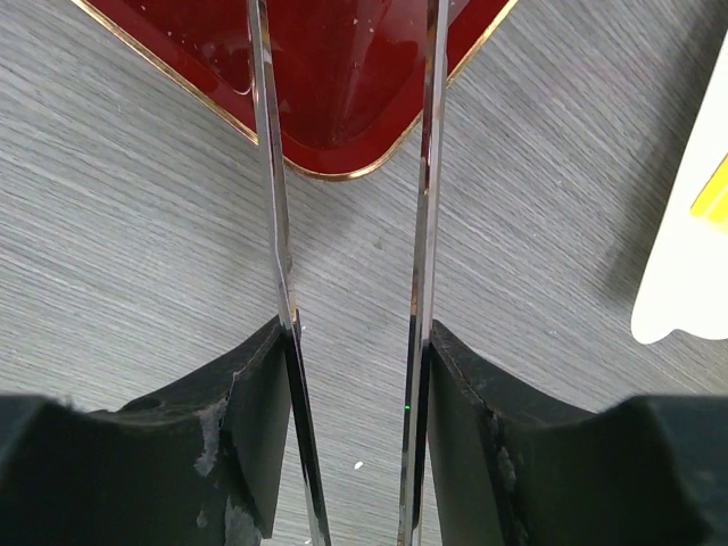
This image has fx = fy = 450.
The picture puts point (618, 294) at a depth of 25.0 centimetres.
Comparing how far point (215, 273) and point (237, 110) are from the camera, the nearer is point (237, 110).
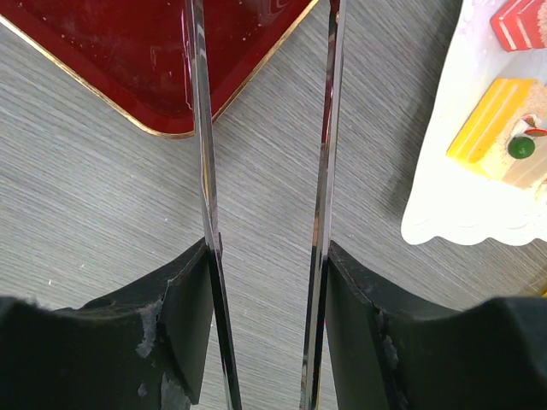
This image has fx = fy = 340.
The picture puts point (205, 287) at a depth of 11.7 centimetres.
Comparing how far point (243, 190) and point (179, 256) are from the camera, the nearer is point (179, 256).
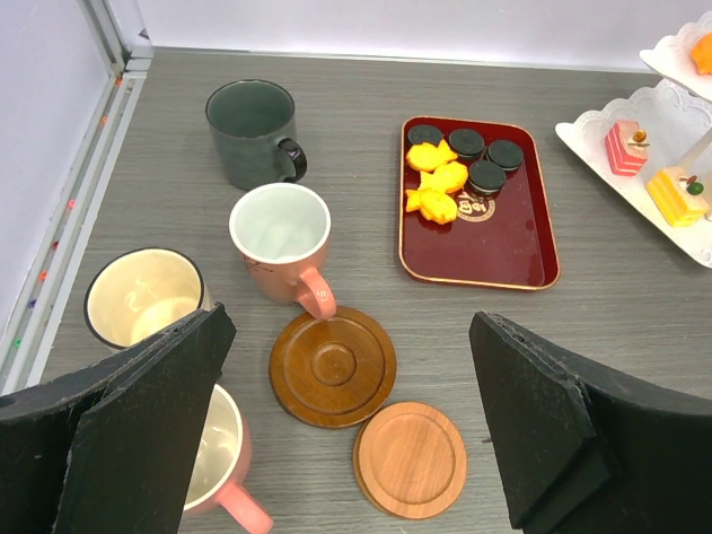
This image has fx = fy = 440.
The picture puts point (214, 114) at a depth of 45.6 centimetres.
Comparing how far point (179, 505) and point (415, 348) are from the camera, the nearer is point (179, 505).
